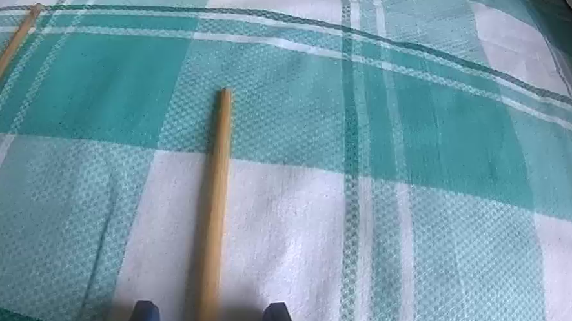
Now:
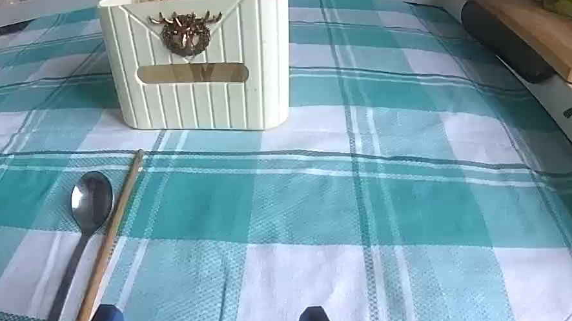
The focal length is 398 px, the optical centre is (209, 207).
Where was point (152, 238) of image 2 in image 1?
[19, 133]
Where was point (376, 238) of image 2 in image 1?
[368, 165]
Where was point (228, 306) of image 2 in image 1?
[106, 260]
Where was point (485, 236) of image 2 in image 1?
[525, 192]
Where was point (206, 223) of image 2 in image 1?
[99, 112]
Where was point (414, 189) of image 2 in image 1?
[432, 95]
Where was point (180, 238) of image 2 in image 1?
[57, 134]
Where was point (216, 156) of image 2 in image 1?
[140, 11]
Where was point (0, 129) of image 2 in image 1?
out of view
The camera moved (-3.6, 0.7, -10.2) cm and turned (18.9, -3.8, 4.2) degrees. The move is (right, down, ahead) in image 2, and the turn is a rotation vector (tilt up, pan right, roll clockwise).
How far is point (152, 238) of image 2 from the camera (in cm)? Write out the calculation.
In image 1: (19, 133)
Lens distortion: too large to triangulate
Depth by eye ≈ 27.2 cm
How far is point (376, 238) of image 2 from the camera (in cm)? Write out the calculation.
In image 1: (368, 165)
Lens distortion: too large to triangulate
Depth by eye ≈ 24.9 cm
